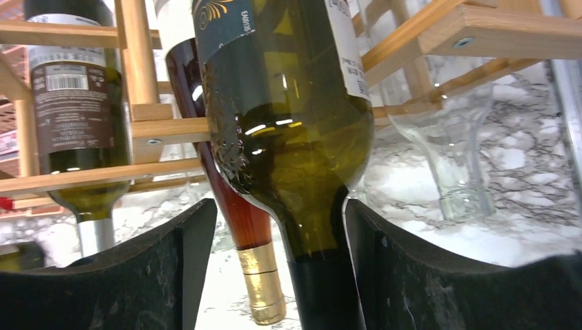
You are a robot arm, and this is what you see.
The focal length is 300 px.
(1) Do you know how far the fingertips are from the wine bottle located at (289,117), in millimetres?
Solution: 56 mm.
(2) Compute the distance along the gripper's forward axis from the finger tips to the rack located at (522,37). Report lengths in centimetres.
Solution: 3.4 cm.
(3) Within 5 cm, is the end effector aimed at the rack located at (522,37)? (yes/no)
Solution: No.
